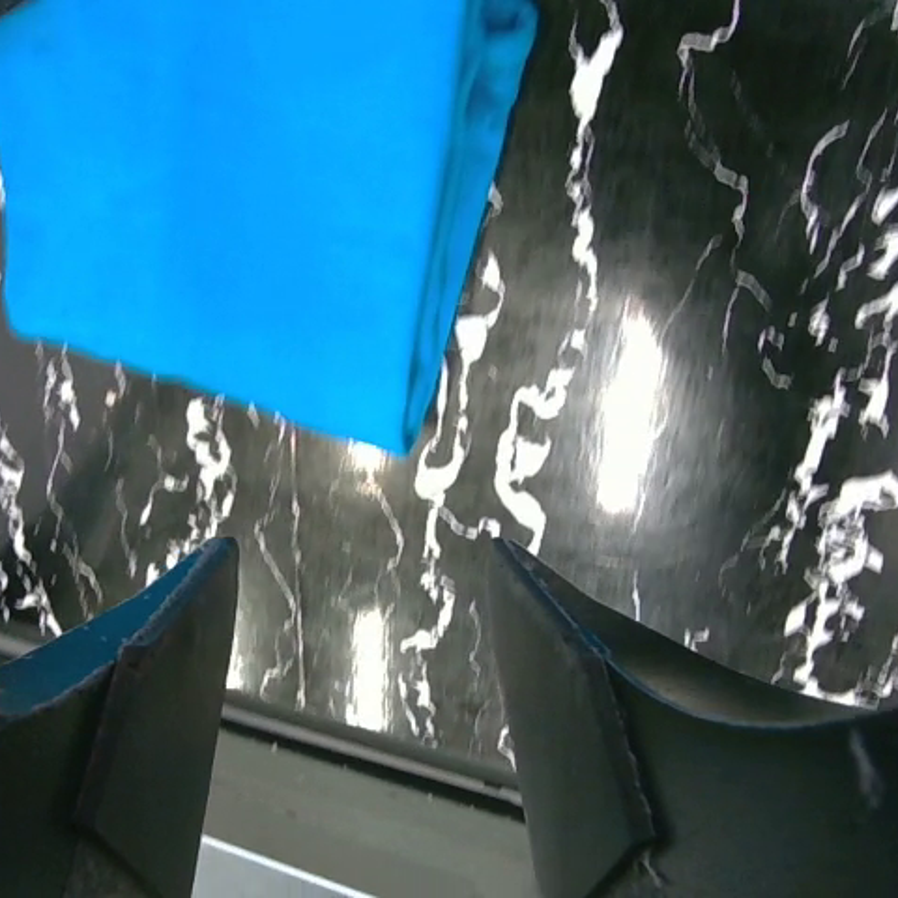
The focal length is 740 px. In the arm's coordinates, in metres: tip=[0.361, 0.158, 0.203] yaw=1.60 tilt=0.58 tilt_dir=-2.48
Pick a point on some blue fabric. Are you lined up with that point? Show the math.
Blue fabric: at (246, 182)
Going straight down, the gripper lands at: (525, 331)
Gap right in the picture ≈ -0.111 m
Gap up in the picture ≈ 0.061 m
Picture right, in the arm's axes = (cos(yaw), sin(yaw)) = (cos(1.60), sin(1.60)) = (-0.029, 1.000)
Picture up, in the arm's axes = (-sin(yaw), cos(yaw)) = (-1.000, -0.029)
Move = gap right * picture right + gap up * picture up = -0.111 * (-0.029, 1.000) + 0.061 * (-1.000, -0.029) = (-0.058, -0.113) m
New position = tip + move = (0.361, 0.158) + (-0.058, -0.113) = (0.303, 0.045) m
Length of the move = sqrt((-0.058)^2 + (-0.113)^2) = 0.127 m
Lined up (within 0.02 m)? 0.127 >= 0.02, so no
